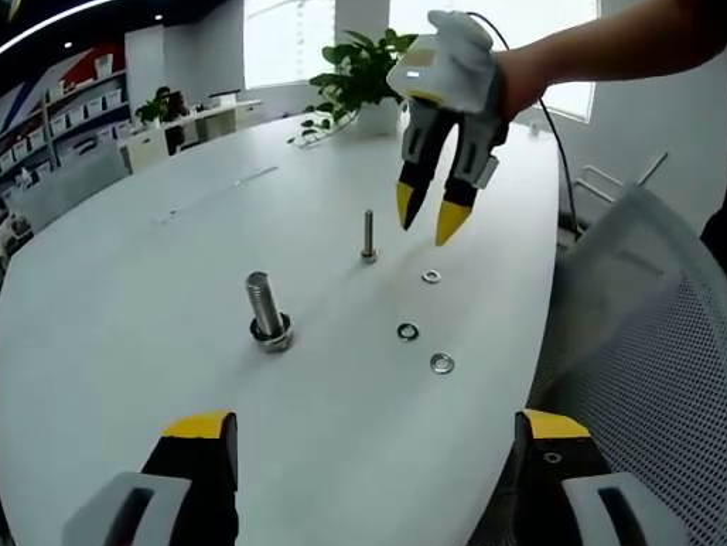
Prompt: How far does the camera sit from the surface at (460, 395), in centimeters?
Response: The depth is 20.0 centimeters.

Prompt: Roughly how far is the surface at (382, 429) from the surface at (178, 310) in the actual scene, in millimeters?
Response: It comes to 232 millimeters.

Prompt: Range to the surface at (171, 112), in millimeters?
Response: It's roughly 2411 millimeters from the lens.

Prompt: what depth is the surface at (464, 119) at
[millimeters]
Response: The surface at (464, 119) sits about 213 millimeters away.

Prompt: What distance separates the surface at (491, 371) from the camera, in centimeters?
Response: I'd say 21.6 centimeters.

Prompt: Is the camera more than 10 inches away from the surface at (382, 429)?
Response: no

